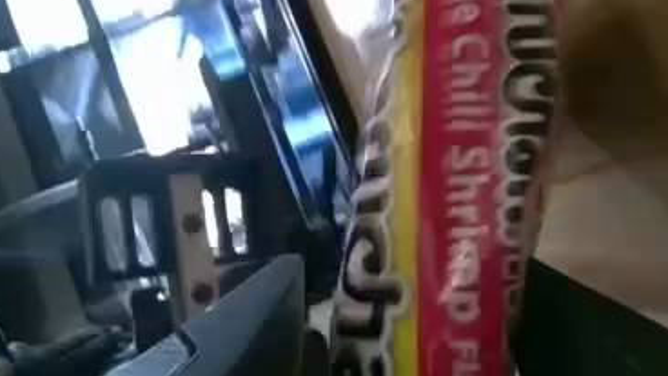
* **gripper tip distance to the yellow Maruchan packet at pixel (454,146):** 36 millimeters
